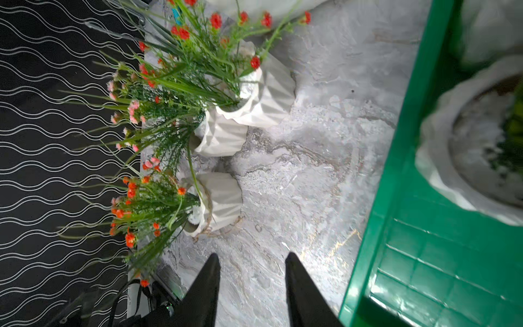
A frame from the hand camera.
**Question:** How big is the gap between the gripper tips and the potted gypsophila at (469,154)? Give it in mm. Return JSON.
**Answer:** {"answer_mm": 144}

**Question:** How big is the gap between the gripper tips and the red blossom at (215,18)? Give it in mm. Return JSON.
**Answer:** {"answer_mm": 171}

